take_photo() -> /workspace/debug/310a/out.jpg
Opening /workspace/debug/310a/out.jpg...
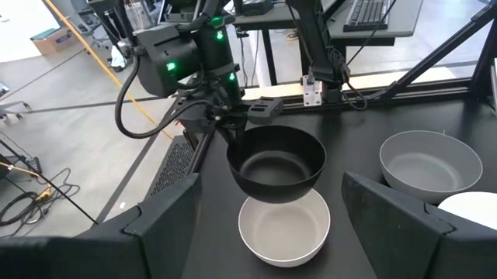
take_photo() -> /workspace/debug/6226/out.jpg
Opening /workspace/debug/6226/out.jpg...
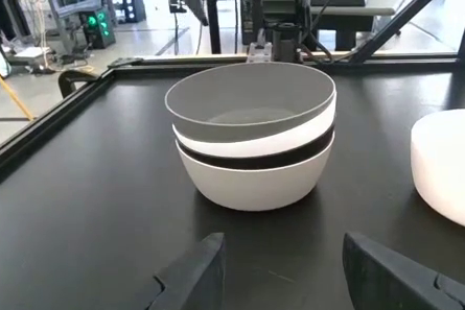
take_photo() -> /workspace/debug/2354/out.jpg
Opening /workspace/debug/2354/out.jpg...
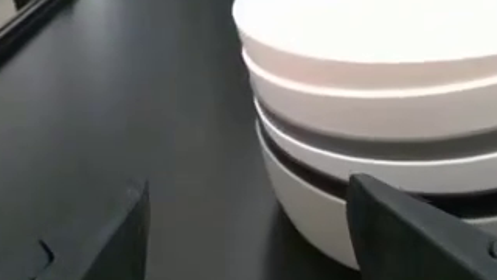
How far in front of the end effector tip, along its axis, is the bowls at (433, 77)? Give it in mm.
I'd say 68 mm.
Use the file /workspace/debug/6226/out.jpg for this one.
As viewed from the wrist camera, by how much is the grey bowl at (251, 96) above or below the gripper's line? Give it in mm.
24 mm up relative to the gripper axis.
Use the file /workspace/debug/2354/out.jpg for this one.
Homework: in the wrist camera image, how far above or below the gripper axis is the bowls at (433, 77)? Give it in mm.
Estimate: 9 mm up.
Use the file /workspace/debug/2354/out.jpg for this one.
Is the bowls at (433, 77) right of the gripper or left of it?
For the bowls at (433, 77), it's right.
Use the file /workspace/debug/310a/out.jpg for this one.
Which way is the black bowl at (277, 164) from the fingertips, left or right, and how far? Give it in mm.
Looks like 37 mm to the right.
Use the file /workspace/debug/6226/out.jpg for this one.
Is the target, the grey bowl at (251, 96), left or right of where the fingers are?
I'm going with left.
